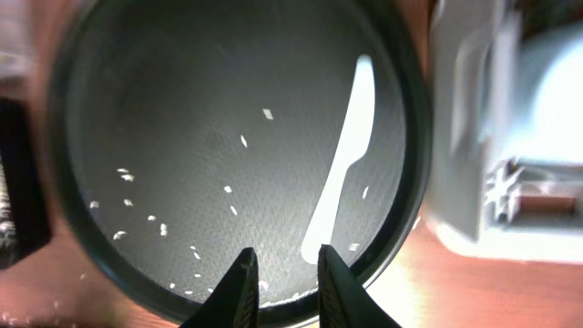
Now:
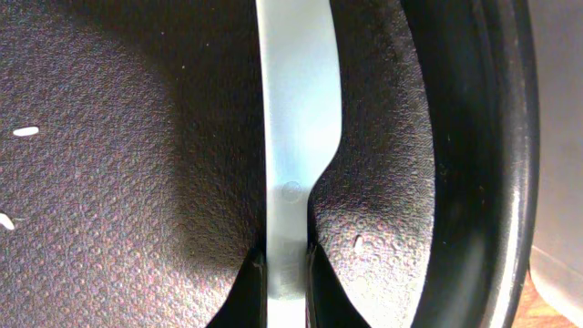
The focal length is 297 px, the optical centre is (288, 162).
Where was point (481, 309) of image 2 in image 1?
[397, 212]
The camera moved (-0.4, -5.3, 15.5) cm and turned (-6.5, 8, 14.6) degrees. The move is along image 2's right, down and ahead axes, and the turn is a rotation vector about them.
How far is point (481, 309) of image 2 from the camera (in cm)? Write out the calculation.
In image 1: (397, 212)
Lens distortion: small
Without the rotation = (397, 212) rotated by (6.5, -8, -14.6) degrees = (356, 154)
Parallax in y = 154 − 309 = -155 px
Pixels from centre = 154 − 162 = -8 px
Depth = (focal length × move down − pixels from centre × move ahead) ÷ parallax = (297 × (-5.3) − (-8) × 15.5) ÷ (-155) = (-1574.1 − (-124)) ÷ (-155) = -1450.1 ÷ (-155) = 9.4 cm
